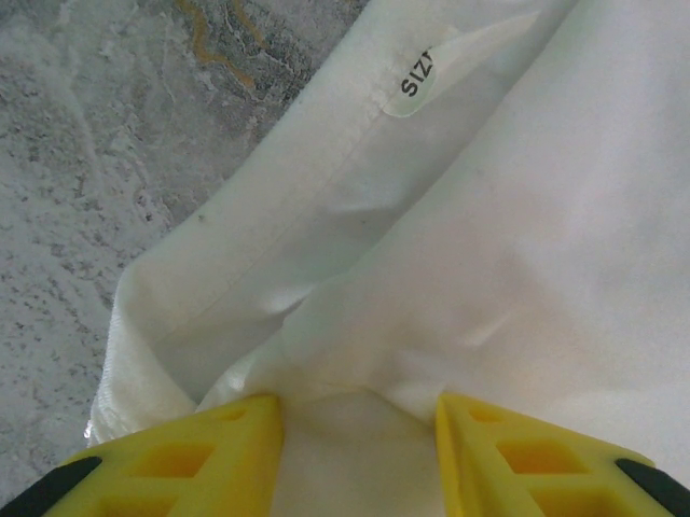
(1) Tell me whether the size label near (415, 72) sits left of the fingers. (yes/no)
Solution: No.
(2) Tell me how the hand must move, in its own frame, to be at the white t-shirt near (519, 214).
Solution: It's 3.6 cm right, 4.0 cm up and 2.1 cm forward.
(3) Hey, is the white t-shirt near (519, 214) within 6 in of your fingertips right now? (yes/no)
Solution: Yes.
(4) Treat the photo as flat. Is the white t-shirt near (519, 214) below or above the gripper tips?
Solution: In the photo, the white t-shirt near (519, 214) is above the gripper tips.
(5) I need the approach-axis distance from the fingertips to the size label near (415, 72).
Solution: Something like 3.2 cm.
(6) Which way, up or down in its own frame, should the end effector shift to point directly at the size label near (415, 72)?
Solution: In the gripper's frame, the vertical direction toward the size label near (415, 72) is up.
